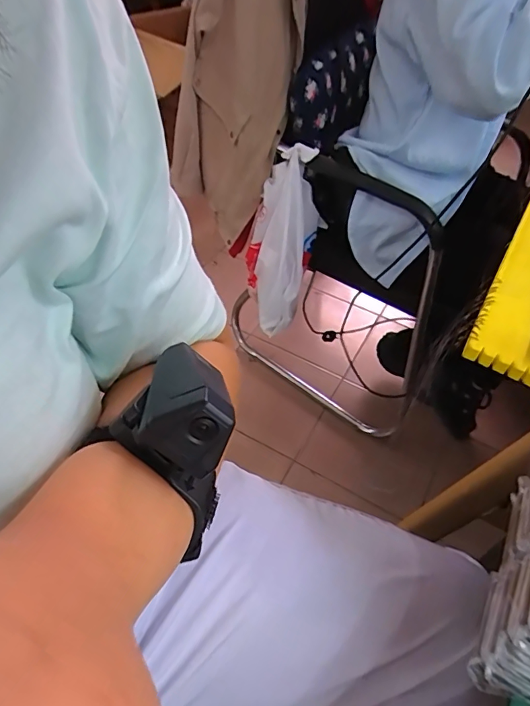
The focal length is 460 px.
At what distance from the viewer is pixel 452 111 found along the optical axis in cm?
80.6

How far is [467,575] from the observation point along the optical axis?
42.9cm

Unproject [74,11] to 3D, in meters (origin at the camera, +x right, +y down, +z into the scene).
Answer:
(-0.070, -0.126, 0.168)

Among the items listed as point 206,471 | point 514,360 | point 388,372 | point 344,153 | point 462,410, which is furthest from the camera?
point 388,372

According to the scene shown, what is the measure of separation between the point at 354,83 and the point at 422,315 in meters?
0.57

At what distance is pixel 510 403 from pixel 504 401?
15 mm

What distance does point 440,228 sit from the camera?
881mm

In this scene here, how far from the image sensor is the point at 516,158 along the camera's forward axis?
1.42 meters

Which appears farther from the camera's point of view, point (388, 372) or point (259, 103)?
point (388, 372)

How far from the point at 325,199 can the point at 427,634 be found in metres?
0.89

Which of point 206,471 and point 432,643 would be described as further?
point 432,643

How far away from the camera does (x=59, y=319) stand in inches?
7.96

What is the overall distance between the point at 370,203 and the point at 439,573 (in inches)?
28.39

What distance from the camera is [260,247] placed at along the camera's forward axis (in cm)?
104.3

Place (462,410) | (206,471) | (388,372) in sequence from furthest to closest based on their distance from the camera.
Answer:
(388,372) > (462,410) > (206,471)

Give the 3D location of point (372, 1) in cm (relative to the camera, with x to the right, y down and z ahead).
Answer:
(28.0, -91.3, 118.9)

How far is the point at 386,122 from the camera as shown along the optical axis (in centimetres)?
96.3

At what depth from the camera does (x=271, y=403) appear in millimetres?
1369

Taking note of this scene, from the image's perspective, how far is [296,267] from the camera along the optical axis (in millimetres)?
1043

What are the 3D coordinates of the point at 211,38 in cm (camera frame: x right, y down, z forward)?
(-10.1, -59.1, 86.2)

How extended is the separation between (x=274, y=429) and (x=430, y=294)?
61.9 cm

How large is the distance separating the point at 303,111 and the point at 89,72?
2.946 feet

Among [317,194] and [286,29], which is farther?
[317,194]
